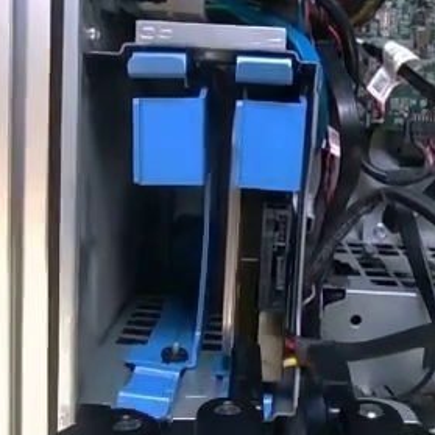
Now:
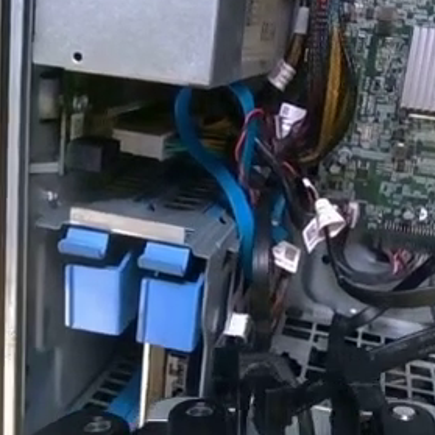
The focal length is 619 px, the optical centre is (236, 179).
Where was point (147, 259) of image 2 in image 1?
[245, 71]
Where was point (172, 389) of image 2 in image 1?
[271, 248]
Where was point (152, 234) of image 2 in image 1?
[244, 45]
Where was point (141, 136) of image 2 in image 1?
out of view
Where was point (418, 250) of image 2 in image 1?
out of view
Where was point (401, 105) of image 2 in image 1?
out of view
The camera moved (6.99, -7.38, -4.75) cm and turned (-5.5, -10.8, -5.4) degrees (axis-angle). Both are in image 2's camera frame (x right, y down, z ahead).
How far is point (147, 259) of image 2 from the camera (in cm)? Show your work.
Same point in image 1: (245, 71)
Lens distortion: small
With the camera's turn undone = (245, 71) rotated by (5.5, 10.8, 5.4) degrees = (378, 12)
Shift in y = 12 - 259 = -247 px
Pixels from centre = 12 - 179 = -167 px
Depth = (focal length × move down - pixels from centre × move ahead) / shift = (619 × (-7.38) - (-167) × (-4.75)) / (-247) = (-4568.22 - 793.25) / (-247) = -5361.47 / (-247) = 21.7 cm
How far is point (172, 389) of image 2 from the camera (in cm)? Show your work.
Same point in image 1: (271, 248)
Lens distortion: small
With the camera's turn undone = (271, 248) rotated by (5.5, 10.8, 5.4) degrees = (386, 198)
Shift in x = 386 - 172 = 214 px
Pixels from centre = 386 - 236 = 150 px
Depth = (focal length × move right - pixels from centre × move ahead) / shift = (619 × 6.99 - 150 × (-4.75)) / 214 = (4326.81 - (-712.5)) / 214 = 5039.31 / 214 = 23.5 cm
